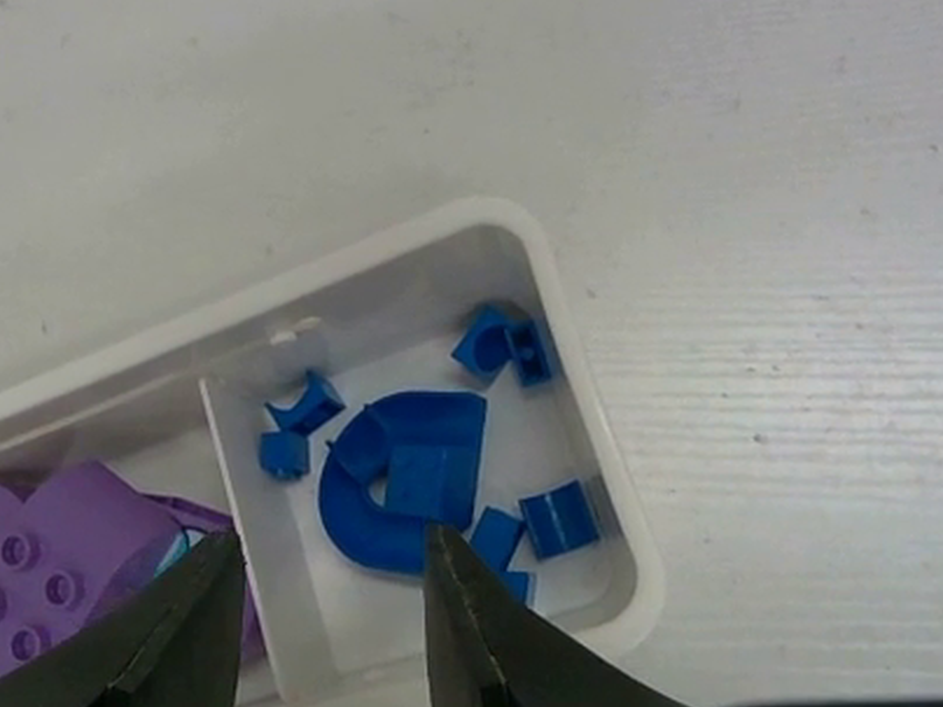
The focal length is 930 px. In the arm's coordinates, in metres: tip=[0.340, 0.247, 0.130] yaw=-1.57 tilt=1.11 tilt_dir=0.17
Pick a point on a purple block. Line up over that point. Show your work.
Purple block: at (66, 551)
Spot straight below the gripper: (472, 578)
Error right in the image ≈ -0.085 m
Error up in the image ≈ 0.005 m
Image right, in the arm's axes = (cos(yaw), sin(yaw)) = (cos(-1.57), sin(-1.57)) = (0.001, -1.000)
Image up, in the arm's axes = (-sin(yaw), cos(yaw)) = (1.000, 0.001)
Move = error right × image right + error up × image up = -0.085 × (0.001, -1.000) + 0.005 × (1.000, 0.001) = (0.005, 0.085) m
Goal = tip + move = (0.340, 0.247) + (0.005, 0.085) = (0.345, 0.332) m
Distance to move = √(0.005² + 0.085²) = 0.085 m
Already lined up (within 0.02 m)? 0.085 ≥ 0.02, so no
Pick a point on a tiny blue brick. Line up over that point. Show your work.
Tiny blue brick: at (559, 516)
Spot straight below the gripper: (472, 578)
Error right in the image ≈ 0.026 m
Error up in the image ≈ 0.013 m
Image right, in the arm's axes = (cos(yaw), sin(yaw)) = (cos(-1.57), sin(-1.57)) = (0.001, -1.000)
Image up, in the arm's axes = (-sin(yaw), cos(yaw)) = (1.000, 0.001)
Move = error right × image right + error up × image up = 0.026 × (0.001, -1.000) + 0.013 × (1.000, 0.001) = (0.013, -0.026) m
Goal = tip + move = (0.340, 0.247) + (0.013, -0.026) = (0.353, 0.221) m
Distance to move = √(0.013² + (-0.026)²) = 0.029 m
Already lined up (within 0.02 m)? 0.029 ≥ 0.02, so no
